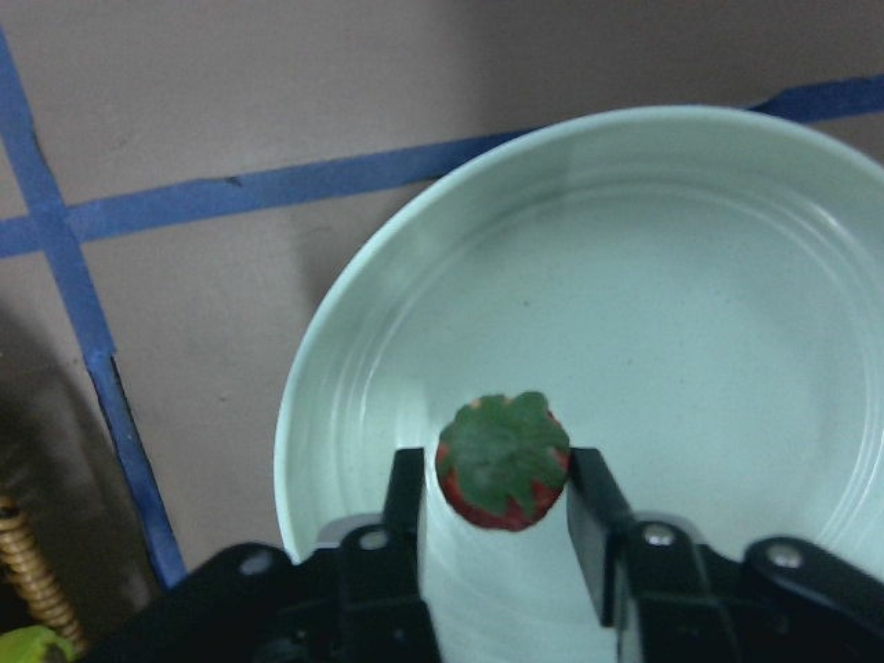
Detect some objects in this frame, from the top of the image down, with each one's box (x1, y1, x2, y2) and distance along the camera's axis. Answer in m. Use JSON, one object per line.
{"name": "blue tape", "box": [0, 30, 185, 587], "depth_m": 0.171}
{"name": "blue tape", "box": [750, 75, 884, 123], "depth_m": 0.171}
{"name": "white plate", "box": [275, 106, 884, 663], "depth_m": 0.179}
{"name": "blue tape", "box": [70, 131, 526, 242], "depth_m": 0.171}
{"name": "blue tape", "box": [0, 217, 40, 258], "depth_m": 0.172}

